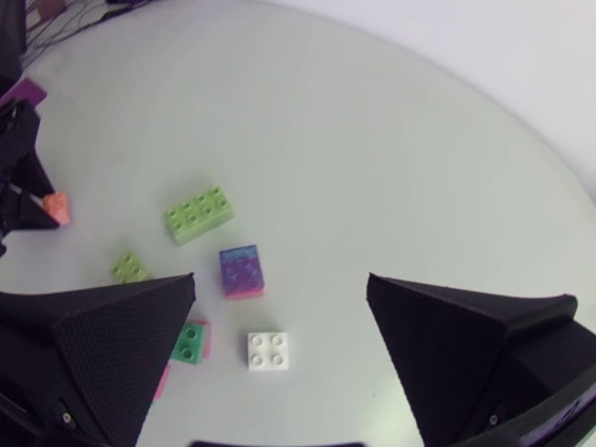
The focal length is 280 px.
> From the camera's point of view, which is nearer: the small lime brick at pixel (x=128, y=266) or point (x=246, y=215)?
small lime brick at pixel (x=128, y=266)
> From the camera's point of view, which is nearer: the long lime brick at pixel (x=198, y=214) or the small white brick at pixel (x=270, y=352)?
small white brick
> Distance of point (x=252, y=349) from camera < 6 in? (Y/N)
N
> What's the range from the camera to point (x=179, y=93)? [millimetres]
369
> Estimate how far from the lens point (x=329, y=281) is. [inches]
10.3
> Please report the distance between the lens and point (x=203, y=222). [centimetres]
25.4
